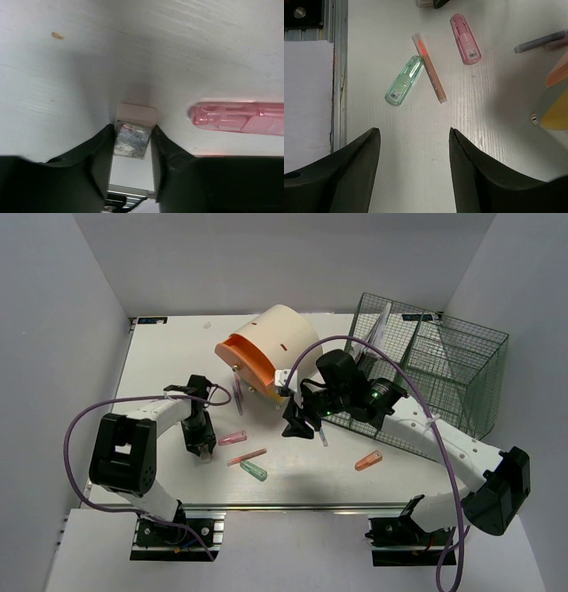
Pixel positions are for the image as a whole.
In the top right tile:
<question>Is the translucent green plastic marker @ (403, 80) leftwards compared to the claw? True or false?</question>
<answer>True</answer>
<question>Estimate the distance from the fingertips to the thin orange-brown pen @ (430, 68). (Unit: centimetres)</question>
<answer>Approx. 23.5 cm</answer>
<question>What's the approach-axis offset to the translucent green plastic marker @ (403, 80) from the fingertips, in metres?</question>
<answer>Approx. 0.184 m</answer>
